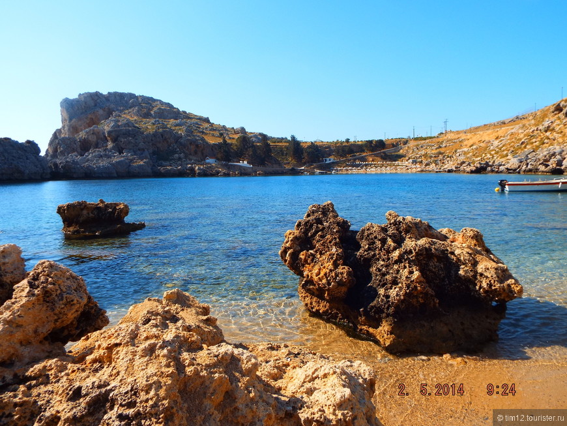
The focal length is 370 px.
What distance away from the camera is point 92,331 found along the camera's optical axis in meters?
4.37

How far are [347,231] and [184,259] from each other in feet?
24.3

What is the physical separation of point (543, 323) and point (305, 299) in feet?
15.5

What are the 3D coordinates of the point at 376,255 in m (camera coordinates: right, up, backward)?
(1.97, -0.90, -7.77)

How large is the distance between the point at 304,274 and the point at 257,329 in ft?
5.09

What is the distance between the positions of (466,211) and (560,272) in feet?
53.9

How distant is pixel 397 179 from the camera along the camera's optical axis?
79.6 metres

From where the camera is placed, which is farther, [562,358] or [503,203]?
[503,203]

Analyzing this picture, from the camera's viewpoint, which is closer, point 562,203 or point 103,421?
point 103,421

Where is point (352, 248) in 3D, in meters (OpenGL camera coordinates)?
(1.61, -0.82, -8.55)

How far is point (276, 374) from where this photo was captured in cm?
343

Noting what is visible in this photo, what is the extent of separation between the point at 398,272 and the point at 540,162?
69402 millimetres

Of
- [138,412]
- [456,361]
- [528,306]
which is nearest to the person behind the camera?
[138,412]

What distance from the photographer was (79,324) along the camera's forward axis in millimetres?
4316

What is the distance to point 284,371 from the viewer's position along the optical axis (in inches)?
139

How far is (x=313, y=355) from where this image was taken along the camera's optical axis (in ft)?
14.0

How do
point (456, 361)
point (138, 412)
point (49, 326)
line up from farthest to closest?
point (456, 361) → point (49, 326) → point (138, 412)

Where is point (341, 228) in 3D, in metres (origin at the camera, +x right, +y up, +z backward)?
(1.38, -0.37, -8.75)

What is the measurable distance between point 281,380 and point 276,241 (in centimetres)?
1334

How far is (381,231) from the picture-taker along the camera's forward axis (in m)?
8.13

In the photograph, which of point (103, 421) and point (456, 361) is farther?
point (456, 361)

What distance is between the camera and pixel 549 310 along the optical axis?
25.3ft

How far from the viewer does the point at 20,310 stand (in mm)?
3412
